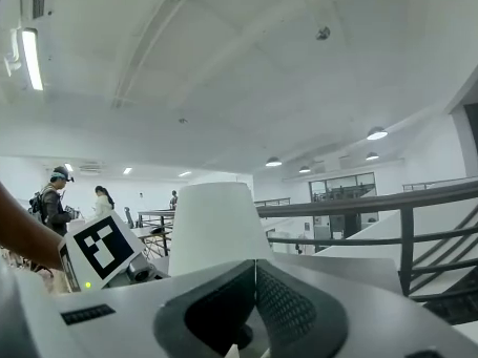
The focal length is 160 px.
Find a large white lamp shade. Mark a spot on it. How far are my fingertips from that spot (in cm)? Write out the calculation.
Where the fingertips would meet: at (245, 258), depth ≈ 10.7 cm
Large white lamp shade: at (216, 223), depth ≈ 25.4 cm
Ahead = object depth - fingertip depth = 25.4 - 10.7 = 14.7 cm
Right of the fingertips ≈ -5.7 cm
Down from the fingertips ≈ 1.2 cm
Distance = √(ahead² + right² + down²) = √(14.7² + (-5.7)² + 1.2²) = 15.8 cm
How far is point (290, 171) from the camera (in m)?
7.183
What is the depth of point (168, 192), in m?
5.785
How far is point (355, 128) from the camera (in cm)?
456.8
